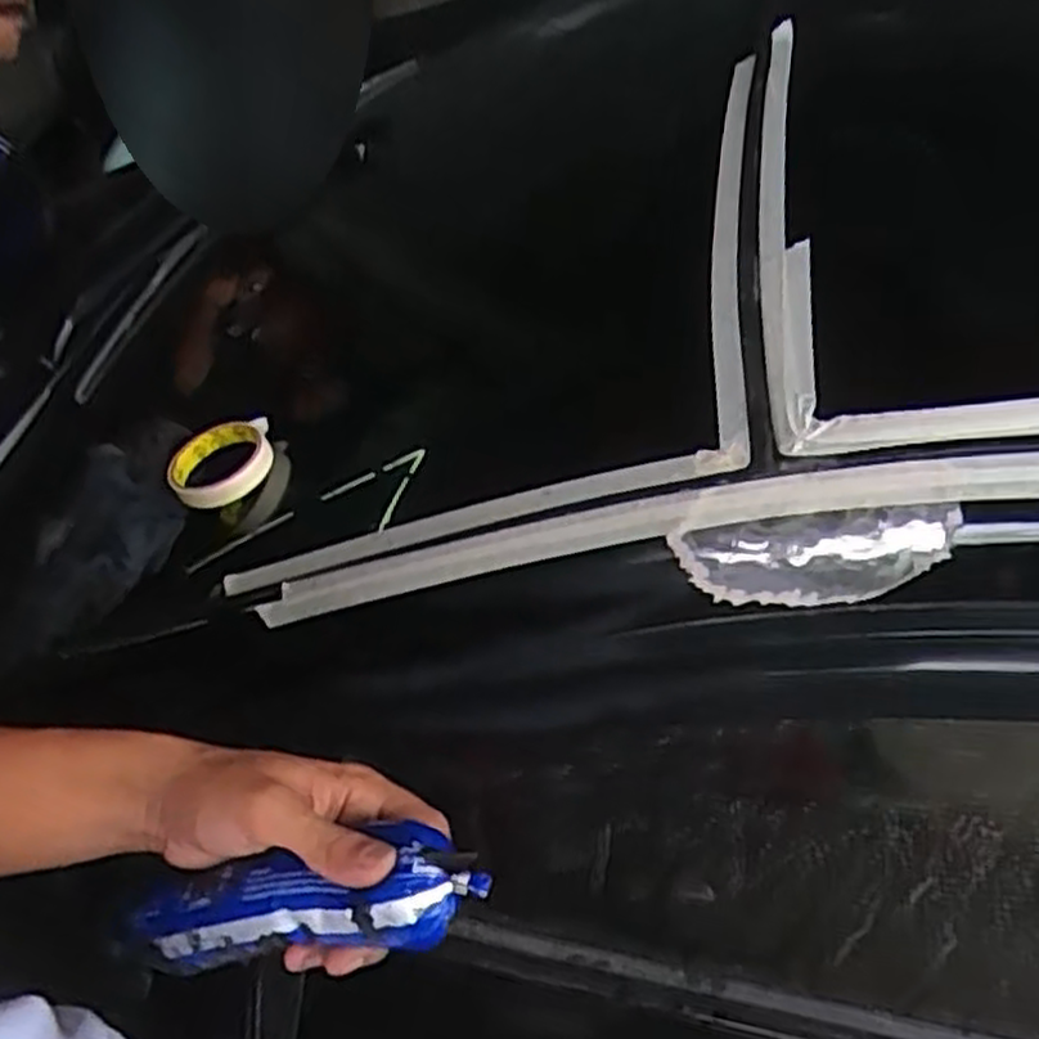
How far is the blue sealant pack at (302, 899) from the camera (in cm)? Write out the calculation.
Edges: (125, 915), (492, 879)
Actual size ≈ 17.1 cm
Size in pixels = √((492 − 125)² + (915 − 879)²) = 369 px
Focal length ≈ 940 px
Depth = focal length × actual size / size in pixels = 940 × 17.1 / 369 = 43.6 cm
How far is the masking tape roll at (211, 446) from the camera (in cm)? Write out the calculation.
Edges: (168, 464), (273, 464)
Actual size ≈ 8.8 cm
Size in pixels = 273 − 168 = 105 px
Depth = focal length × actual size / size in pixels = 940 × 8.8 / 105 = 78.8 cm
